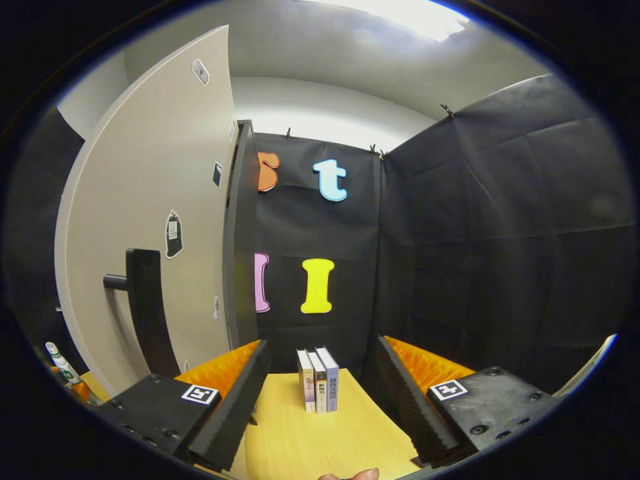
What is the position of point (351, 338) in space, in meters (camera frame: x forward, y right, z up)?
(1.028, 0.171, -0.599)

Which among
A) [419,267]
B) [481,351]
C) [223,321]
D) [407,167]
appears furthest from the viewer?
[407,167]

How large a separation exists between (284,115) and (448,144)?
0.96 metres

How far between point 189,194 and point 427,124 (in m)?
2.08

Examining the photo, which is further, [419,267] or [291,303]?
[291,303]

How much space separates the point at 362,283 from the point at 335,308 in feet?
0.66

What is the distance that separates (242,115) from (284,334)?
4.630ft

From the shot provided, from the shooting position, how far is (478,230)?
1.841ft

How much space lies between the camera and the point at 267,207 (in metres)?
0.97

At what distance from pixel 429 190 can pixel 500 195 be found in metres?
0.36

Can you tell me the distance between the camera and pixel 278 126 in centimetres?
107.0

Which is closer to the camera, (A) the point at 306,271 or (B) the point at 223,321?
(B) the point at 223,321

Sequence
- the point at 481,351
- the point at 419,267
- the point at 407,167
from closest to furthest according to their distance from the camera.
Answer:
the point at 481,351 → the point at 419,267 → the point at 407,167

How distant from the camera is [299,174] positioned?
1046 millimetres

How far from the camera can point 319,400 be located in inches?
18.50

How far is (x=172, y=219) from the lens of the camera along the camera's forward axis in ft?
0.54

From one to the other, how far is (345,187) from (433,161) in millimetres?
501

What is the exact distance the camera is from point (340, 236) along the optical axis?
3.539 ft

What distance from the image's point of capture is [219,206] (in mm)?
349

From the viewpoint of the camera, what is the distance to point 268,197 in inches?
38.58

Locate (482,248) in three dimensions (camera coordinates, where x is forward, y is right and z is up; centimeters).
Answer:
(53.9, 52.0, -2.6)

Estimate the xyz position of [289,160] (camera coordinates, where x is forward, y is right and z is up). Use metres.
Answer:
(1.035, -0.161, 0.472)
